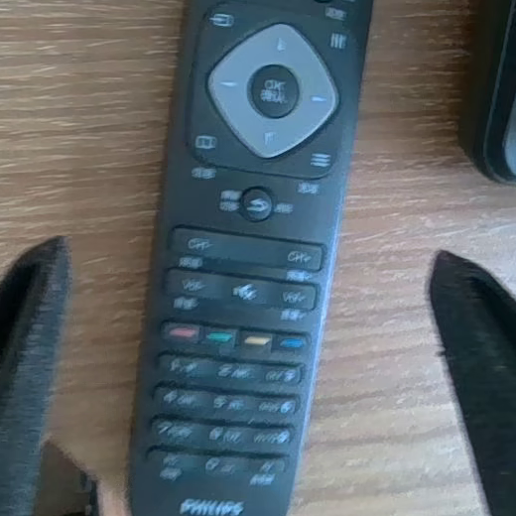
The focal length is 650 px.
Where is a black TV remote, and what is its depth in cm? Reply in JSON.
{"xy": [267, 83], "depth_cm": 17.2}
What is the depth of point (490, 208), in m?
0.217
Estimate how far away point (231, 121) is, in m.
0.172
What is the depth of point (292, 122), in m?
0.174
